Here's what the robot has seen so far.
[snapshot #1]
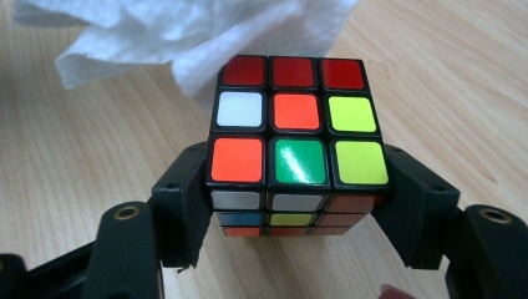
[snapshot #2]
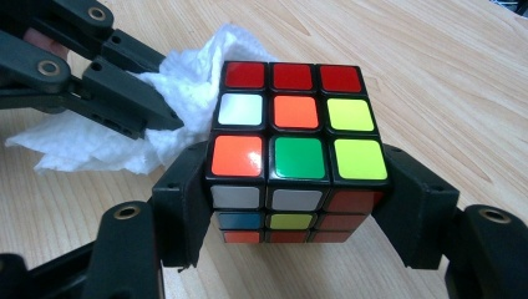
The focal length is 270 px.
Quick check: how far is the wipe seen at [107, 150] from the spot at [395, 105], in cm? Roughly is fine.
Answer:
Around 19 centimetres.
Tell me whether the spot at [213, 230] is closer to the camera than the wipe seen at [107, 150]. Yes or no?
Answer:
No.
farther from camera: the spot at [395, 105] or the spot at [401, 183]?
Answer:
That's the spot at [395, 105].
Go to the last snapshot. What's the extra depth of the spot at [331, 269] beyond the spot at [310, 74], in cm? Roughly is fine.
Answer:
Estimated 4 centimetres.
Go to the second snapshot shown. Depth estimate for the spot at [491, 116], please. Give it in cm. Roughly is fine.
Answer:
Approximately 19 centimetres.
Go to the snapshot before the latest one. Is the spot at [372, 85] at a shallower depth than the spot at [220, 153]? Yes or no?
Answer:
No.
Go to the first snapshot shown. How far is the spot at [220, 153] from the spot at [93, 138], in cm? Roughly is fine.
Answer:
About 13 centimetres, straight-line.
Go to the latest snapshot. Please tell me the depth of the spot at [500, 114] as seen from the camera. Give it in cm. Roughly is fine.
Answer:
Roughly 20 centimetres from the viewpoint.
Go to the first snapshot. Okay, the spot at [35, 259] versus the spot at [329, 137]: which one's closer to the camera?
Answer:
The closer one is the spot at [329, 137].
